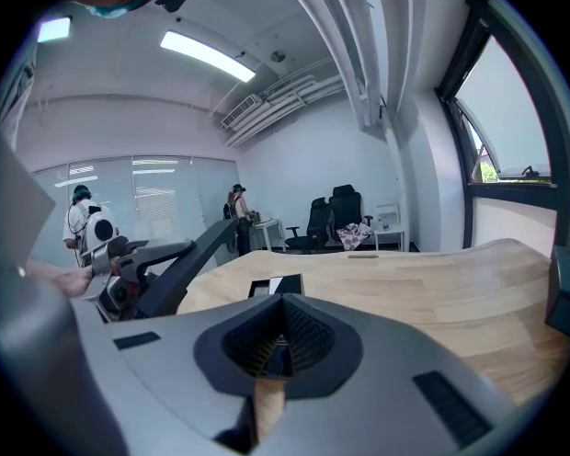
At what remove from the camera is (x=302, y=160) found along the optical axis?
2472 mm

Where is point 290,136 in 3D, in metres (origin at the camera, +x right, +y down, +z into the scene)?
(0.121, -1.827, 2.484)

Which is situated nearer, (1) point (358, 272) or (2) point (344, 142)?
(1) point (358, 272)

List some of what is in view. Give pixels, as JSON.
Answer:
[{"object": "box", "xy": [564, 290]}]

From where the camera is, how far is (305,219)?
271.4 centimetres

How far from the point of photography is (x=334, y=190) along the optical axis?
2199mm

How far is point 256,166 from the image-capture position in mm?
3083

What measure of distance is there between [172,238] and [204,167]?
5.118 feet

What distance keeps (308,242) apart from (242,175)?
8.006 ft

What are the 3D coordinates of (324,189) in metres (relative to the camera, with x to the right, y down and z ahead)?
(0.713, -0.680, 2.384)

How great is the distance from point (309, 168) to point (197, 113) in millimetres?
2838

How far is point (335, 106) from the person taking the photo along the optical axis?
6.243ft

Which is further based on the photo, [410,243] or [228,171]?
[228,171]

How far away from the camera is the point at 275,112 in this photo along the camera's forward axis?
2135 mm

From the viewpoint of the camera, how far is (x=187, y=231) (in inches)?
88.80

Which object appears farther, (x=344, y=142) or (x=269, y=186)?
(x=269, y=186)

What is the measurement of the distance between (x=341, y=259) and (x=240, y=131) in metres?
3.166

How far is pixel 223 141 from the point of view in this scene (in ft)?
9.458
